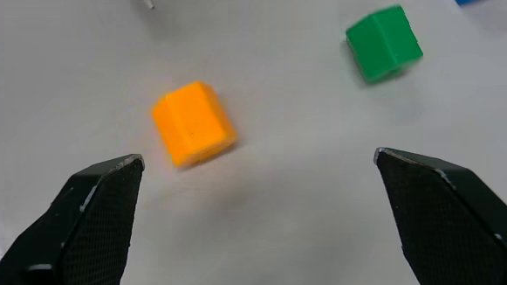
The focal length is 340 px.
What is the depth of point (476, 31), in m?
0.21
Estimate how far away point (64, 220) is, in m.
0.06
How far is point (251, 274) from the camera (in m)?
0.15
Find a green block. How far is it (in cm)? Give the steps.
Location: (381, 39)
Edge pixels: (370, 14), (396, 72)
Span in the image = sqrt((396 - 370)**2 + (72 - 14)**2) = 64 px
Physical span ~ 3.1 cm
Distance from the camera = focal length * physical span / span in the image = 340 * 3.1 / 64 = 16.5 cm
